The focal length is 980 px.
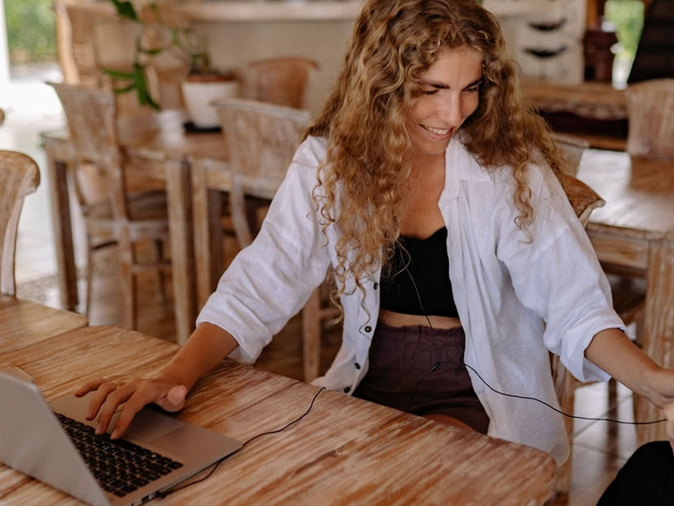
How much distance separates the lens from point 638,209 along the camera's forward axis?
2.47m

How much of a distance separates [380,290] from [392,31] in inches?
17.8

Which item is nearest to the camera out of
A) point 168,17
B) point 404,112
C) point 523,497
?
point 523,497

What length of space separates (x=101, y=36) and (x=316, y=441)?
233 inches

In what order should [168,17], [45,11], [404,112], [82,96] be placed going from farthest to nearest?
1. [45,11]
2. [168,17]
3. [82,96]
4. [404,112]

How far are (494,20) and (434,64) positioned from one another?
0.14 meters

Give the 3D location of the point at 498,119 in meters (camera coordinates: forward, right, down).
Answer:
(1.71, 0.28, -0.23)

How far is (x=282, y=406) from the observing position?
133cm

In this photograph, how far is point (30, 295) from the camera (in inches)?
166

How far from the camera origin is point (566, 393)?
2.31 meters

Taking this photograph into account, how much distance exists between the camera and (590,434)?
280cm

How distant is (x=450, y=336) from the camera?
1.74 metres

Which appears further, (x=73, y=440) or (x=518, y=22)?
(x=518, y=22)

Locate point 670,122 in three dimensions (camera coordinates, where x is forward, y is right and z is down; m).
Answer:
(3.18, 1.10, -0.43)

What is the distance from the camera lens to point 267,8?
5925mm

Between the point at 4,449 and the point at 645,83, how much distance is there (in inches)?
103

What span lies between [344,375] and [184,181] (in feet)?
5.71

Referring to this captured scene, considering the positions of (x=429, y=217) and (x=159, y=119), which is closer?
(x=429, y=217)

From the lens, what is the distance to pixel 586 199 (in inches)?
70.1

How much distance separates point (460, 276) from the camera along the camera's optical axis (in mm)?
1686

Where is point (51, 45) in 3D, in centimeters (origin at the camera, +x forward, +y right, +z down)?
(1150, -333, -241)

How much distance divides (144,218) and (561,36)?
11.2 feet

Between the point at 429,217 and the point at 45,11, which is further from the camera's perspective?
the point at 45,11
